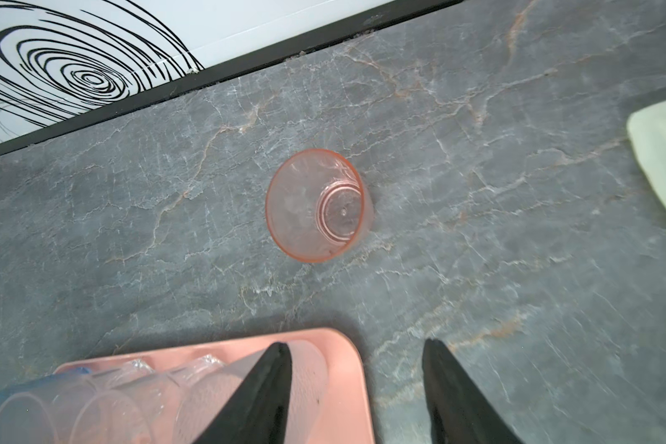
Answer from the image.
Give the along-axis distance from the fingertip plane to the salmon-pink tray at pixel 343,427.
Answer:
Roughly 6.9 cm ahead of the tips.
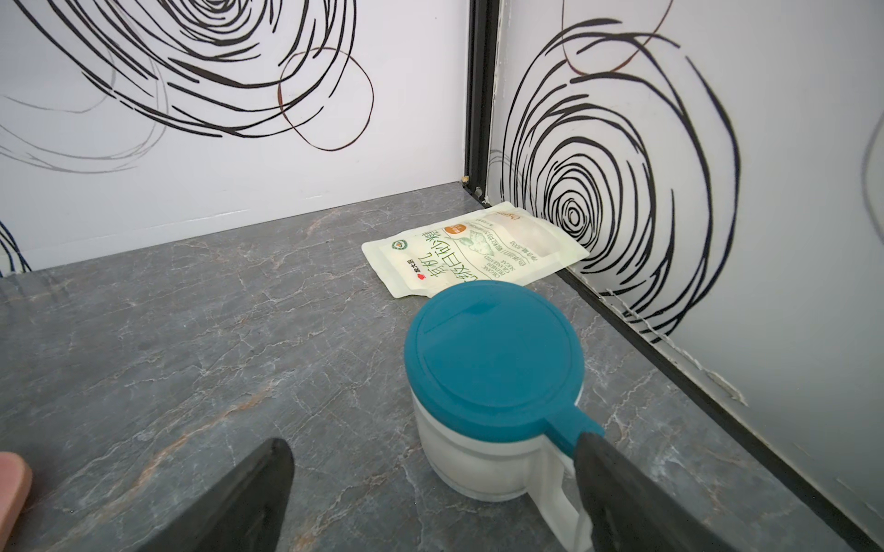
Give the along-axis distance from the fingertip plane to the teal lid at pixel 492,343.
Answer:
Roughly 5.5 cm ahead of the tips.
